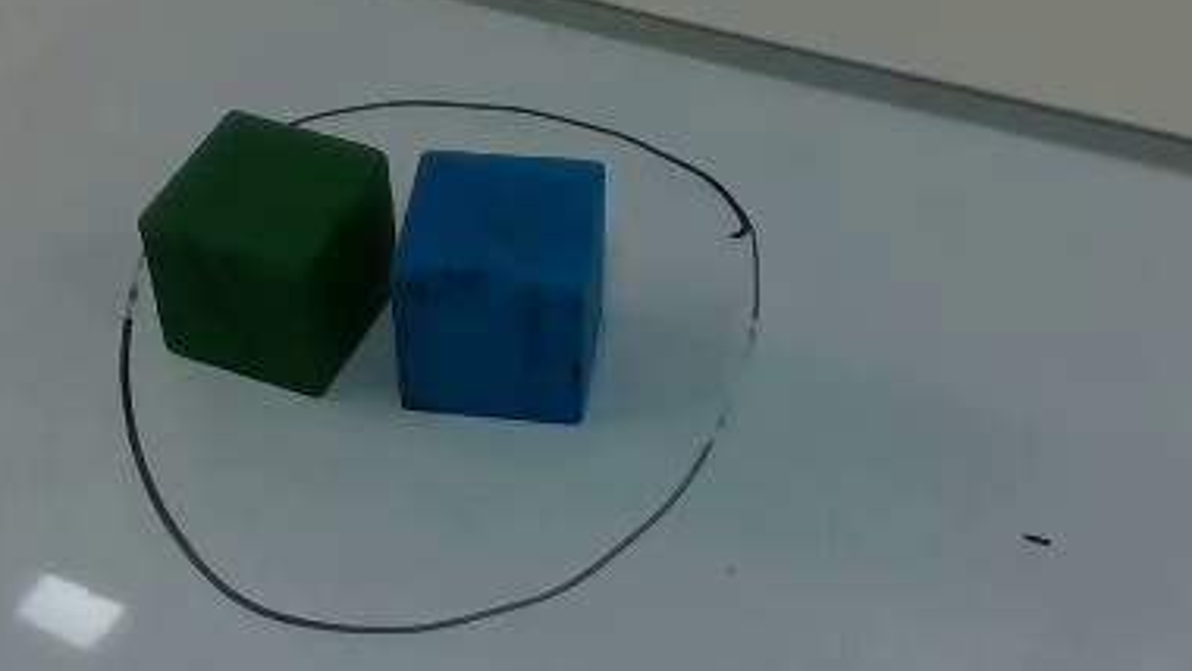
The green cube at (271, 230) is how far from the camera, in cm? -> About 48.9 cm from the camera.
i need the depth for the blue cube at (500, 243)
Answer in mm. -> Roughly 478 mm.
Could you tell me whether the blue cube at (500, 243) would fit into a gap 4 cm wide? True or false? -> False.
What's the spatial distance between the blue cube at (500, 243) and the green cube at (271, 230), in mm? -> About 60 mm, straight-line.
